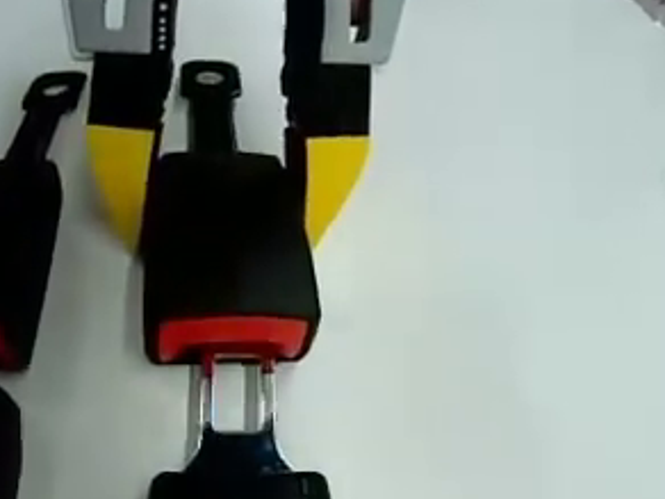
Operator: Looking at this photo, what's the depth of the spot at (67, 313)? I need it in m.
Robot: About 0.144 m.
Operator: Straight-line distance, the spot at (429, 495) to the spot at (169, 456)? I need it in m.
Robot: approx 0.088 m
Operator: Figure out whether the spot at (470, 228) or the spot at (237, 37) is nearer the camera.
Robot: The spot at (470, 228) is nearer.
Operator: Find the depth of the spot at (169, 456). I need it in m.
Robot: The depth is 0.127 m.
Operator: What distance is there between the spot at (470, 228) and the spot at (67, 313)? I need it in m.
Robot: I get 0.173 m.
